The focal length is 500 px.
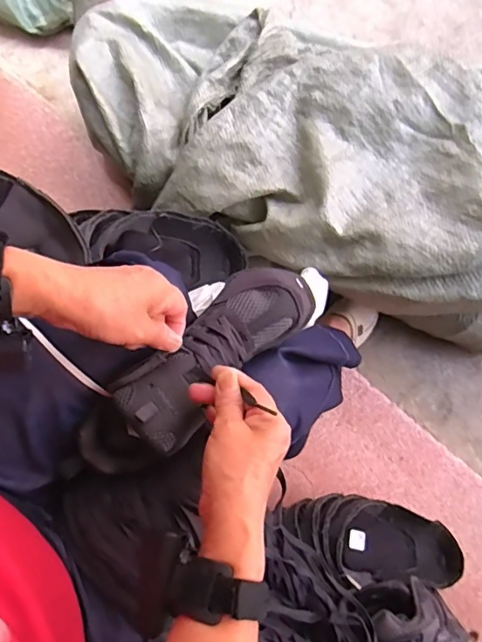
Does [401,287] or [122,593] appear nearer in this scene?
[122,593]

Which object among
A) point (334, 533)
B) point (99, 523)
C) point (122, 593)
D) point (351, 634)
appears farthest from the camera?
point (334, 533)

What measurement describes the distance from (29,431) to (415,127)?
647 mm

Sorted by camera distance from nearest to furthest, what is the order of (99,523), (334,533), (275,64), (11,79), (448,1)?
(99,523) < (334,533) < (275,64) < (11,79) < (448,1)

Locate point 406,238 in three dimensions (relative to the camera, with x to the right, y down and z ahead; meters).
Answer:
(0.219, -0.108, 0.710)

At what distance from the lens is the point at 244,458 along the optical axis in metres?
0.330

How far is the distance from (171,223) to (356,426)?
48.3cm

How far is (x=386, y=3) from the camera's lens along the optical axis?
1.193 m

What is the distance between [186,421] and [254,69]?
24.65 inches

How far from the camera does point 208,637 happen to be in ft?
0.909

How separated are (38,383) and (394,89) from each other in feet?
2.097

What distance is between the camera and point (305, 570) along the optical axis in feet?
1.914

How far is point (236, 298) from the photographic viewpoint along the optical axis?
47.0 centimetres

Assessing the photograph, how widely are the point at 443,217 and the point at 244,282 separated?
368mm

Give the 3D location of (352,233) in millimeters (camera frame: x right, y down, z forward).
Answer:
(151, -118, 728)

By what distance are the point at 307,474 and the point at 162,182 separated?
550 mm

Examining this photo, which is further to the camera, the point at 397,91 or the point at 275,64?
the point at 275,64

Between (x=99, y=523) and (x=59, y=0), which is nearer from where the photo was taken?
(x=99, y=523)

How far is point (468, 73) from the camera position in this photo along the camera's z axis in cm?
74.8

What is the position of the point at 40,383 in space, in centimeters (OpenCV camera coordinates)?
(-17.3, 5.5, 41.8)

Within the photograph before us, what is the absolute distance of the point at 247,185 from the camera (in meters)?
0.759

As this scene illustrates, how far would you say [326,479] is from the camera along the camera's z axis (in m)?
0.877

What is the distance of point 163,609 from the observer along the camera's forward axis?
1.072 feet
